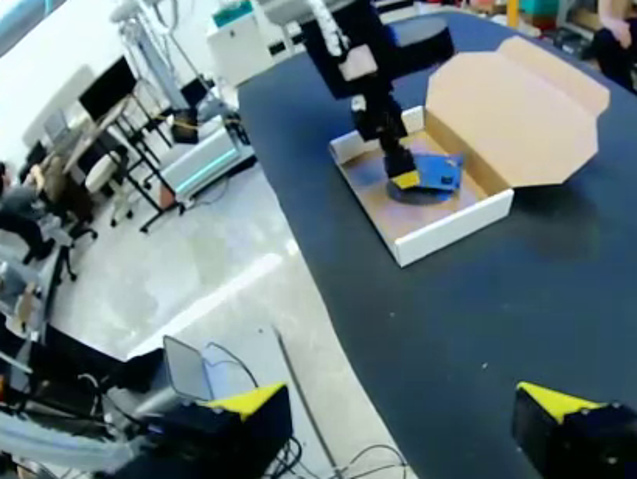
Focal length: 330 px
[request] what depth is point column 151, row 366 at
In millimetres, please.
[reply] 927 millimetres
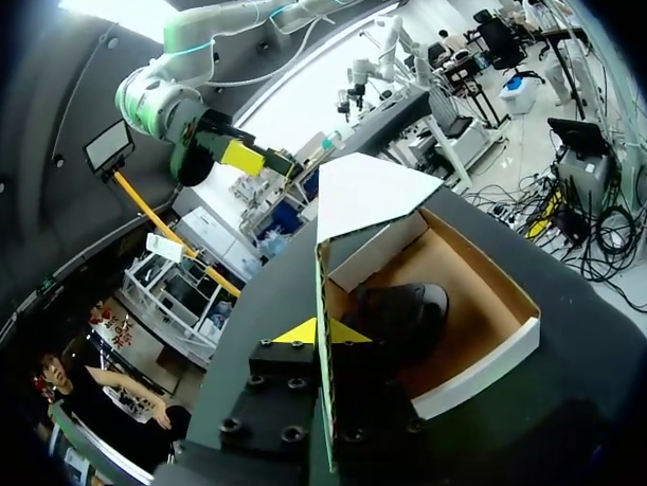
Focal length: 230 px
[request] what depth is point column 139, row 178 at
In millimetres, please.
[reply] 3034 millimetres
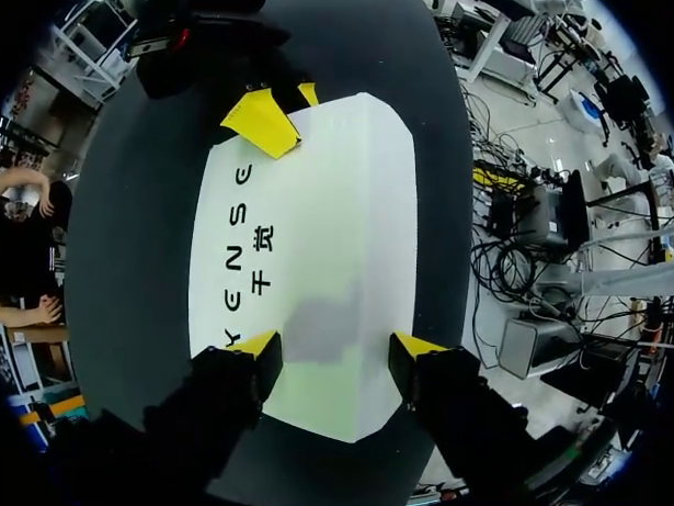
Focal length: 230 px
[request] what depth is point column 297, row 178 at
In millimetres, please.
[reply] 116 millimetres
